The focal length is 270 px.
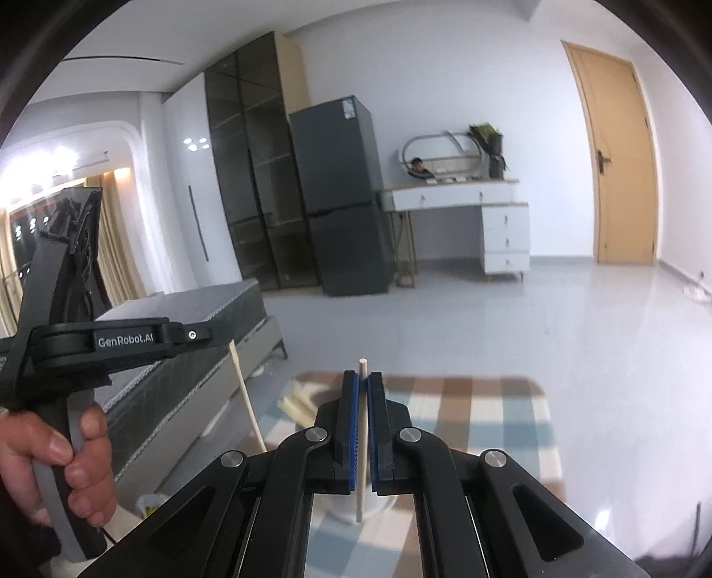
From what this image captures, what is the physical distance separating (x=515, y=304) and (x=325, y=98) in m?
2.204

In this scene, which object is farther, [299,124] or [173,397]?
[299,124]

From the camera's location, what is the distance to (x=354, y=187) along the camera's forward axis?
1.641m

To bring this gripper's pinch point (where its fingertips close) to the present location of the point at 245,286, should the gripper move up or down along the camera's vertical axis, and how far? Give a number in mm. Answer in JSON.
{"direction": "up", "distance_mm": 139}

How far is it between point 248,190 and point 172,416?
5.959 ft

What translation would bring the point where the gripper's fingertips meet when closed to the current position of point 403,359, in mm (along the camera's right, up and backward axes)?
(184, -198, -1103)

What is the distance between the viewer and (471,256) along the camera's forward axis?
2.183m

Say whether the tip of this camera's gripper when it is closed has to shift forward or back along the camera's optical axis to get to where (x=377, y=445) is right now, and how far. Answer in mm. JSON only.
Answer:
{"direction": "back", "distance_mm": 55}

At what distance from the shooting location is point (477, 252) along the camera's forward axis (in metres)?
2.155

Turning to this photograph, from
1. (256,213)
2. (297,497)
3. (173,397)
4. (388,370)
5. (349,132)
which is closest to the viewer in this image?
(297,497)

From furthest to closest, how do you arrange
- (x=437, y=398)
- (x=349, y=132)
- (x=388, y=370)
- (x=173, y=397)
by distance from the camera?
(x=349, y=132), (x=388, y=370), (x=173, y=397), (x=437, y=398)

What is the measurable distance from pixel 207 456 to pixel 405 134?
7.841ft

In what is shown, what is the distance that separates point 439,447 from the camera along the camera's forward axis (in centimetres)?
7.0

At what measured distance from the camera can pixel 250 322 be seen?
3.804 ft

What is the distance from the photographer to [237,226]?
209.2cm

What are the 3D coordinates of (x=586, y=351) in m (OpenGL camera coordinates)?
(1.044, -0.203, -0.961)

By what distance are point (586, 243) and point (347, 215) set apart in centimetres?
210.4

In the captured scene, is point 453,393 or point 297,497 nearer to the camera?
point 297,497

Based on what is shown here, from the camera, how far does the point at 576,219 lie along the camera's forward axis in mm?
1747

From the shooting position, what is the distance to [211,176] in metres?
1.937

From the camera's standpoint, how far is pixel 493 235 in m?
1.623

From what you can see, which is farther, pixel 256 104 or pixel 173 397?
pixel 256 104

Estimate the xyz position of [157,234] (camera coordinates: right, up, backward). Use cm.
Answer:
(-204.7, 73.4, -209.2)

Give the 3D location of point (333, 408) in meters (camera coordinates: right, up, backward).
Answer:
(-0.011, -0.037, -0.097)

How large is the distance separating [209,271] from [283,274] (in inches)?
34.84

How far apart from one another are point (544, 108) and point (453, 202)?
1.315 m

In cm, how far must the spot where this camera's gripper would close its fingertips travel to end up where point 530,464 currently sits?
38.8
